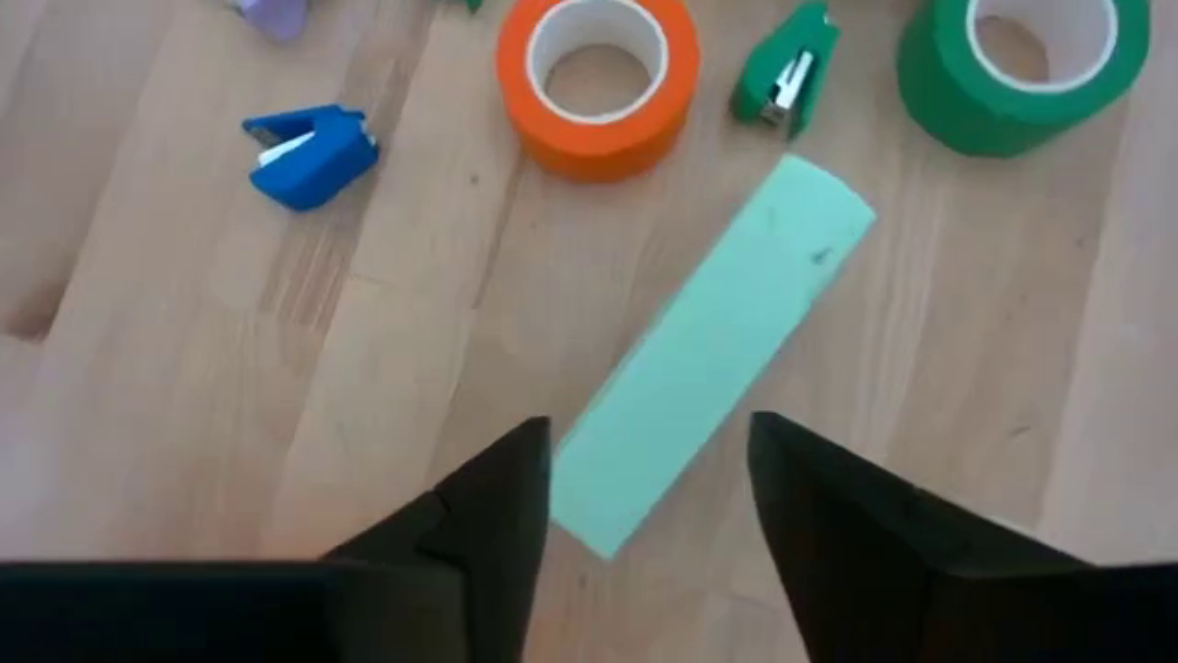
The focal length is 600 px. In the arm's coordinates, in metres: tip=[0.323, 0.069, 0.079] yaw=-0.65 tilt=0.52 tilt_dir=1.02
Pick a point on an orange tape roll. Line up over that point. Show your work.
Orange tape roll: at (595, 148)
Where the gripper would land: (642, 435)
Error right in the image ≈ -0.012 m
Error up in the image ≈ 0.084 m
Image right, in the arm's axes = (cos(yaw), sin(yaw)) = (cos(-0.65), sin(-0.65)) = (0.796, -0.605)
Image up, in the arm's axes = (-sin(yaw), cos(yaw)) = (0.605, 0.796)
Move = error right × image right + error up × image up = -0.012 × (0.796, -0.605) + 0.084 × (0.605, 0.796) = (0.041, 0.074) m
Goal = tip + move = (0.323, 0.069) + (0.041, 0.074) = (0.364, 0.143) m
Distance to move = √(0.041² + 0.074²) = 0.085 m
Lined up already (within 0.02 m)? 0.085 ≥ 0.02, so no
